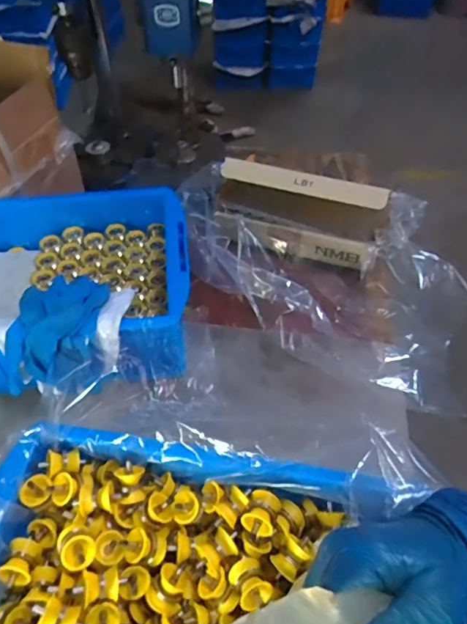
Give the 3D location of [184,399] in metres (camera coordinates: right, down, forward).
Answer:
(-0.051, 0.092, 0.480)

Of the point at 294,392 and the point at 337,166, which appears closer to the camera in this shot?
the point at 294,392

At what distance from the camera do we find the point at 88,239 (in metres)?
0.614

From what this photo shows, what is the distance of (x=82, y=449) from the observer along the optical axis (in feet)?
1.280

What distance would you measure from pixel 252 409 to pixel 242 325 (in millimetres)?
123

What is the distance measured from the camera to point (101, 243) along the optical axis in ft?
2.002

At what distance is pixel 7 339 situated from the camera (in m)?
0.444

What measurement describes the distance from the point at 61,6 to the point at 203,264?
37.9cm

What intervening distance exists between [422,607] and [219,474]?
193 millimetres

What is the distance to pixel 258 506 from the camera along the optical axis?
0.349m

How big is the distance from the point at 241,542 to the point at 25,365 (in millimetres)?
260

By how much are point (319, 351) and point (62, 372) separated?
278mm

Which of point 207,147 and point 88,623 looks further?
point 207,147

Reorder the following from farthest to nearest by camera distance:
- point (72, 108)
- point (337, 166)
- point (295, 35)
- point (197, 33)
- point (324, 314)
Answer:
1. point (295, 35)
2. point (337, 166)
3. point (72, 108)
4. point (197, 33)
5. point (324, 314)

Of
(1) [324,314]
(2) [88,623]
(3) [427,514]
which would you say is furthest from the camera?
(1) [324,314]

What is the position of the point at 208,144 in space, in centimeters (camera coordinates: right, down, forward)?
(-4.3, -29.0, 80.4)

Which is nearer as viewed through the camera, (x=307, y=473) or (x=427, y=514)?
(x=427, y=514)

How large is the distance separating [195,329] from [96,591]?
1.031 ft

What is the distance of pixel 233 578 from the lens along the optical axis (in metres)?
0.338

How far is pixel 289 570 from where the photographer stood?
33.4 centimetres

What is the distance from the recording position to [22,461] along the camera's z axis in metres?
0.375

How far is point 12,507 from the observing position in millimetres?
347

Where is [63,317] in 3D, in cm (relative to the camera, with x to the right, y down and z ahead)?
(-16.0, 0.6, 43.4)
